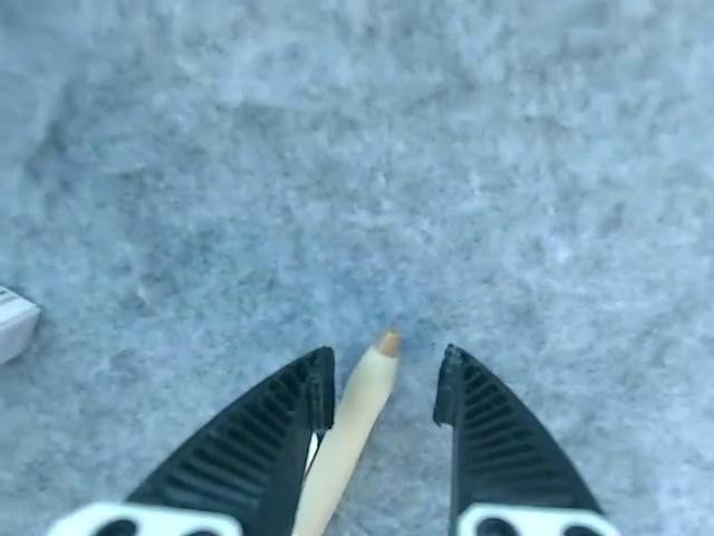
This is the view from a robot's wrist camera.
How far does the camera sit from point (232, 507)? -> 0.078m.
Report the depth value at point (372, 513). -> 0.145m.
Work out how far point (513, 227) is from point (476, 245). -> 0.009m.
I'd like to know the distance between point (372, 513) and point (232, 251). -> 0.084m.
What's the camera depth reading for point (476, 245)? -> 0.116m.
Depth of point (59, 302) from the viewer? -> 0.133m.
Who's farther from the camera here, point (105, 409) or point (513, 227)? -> Point (105, 409).
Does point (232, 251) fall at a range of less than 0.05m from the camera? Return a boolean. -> False
